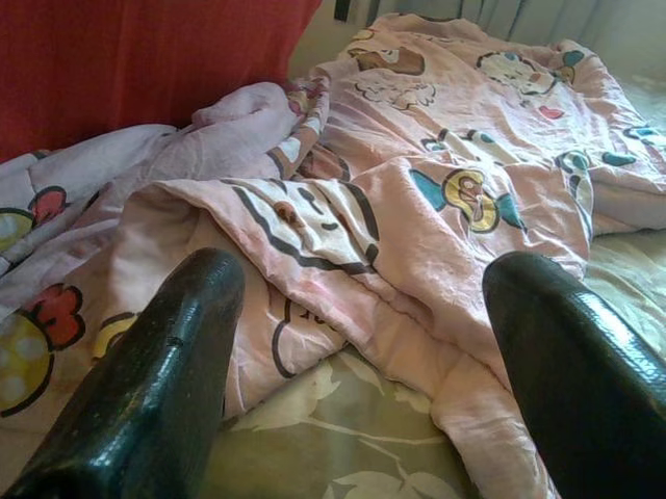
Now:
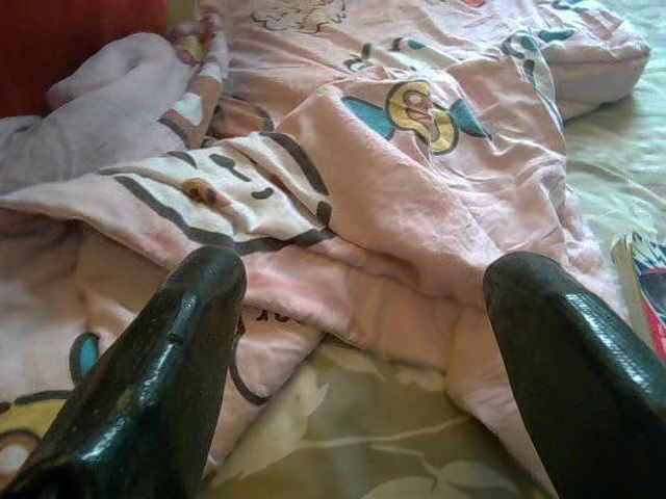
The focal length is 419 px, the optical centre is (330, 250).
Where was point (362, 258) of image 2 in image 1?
[392, 295]
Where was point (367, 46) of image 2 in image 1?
[445, 131]
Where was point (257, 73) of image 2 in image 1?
[348, 133]
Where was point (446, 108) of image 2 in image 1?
[494, 198]
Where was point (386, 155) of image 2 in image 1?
[432, 221]
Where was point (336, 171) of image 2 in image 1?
[390, 224]
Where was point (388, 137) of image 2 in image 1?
[438, 209]
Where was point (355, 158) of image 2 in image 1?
[407, 218]
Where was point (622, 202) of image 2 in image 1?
[635, 315]
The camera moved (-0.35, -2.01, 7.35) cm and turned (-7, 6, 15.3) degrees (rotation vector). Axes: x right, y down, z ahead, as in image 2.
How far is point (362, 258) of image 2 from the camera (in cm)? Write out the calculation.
Same point in image 1: (392, 295)
Lens distortion: small
With the camera's turn undone = (392, 295) rotated by (7, -6, -15.3) degrees = (351, 232)
Disparity in y = 232 - 258 = -26 px
Pixels from centre = 232 - 250 = -18 px
Depth = (focal length * move down - pixels from centre * move ahead) / disparity = (419 * (-2.01) - (-18) * 7.35) / (-26) = (-842.19 - (-132.3)) / (-26) = -709.89 / (-26) = 27.3 cm
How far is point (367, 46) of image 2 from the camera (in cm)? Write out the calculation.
Same point in image 1: (445, 131)
Lens distortion: small
With the camera's turn undone = (445, 131) rotated by (7, -6, -15.3) degrees = (361, 55)
Disparity in y = 55 - 46 = 9 px, too small to triangulate
Estimated depth ≈ 56.6 cm
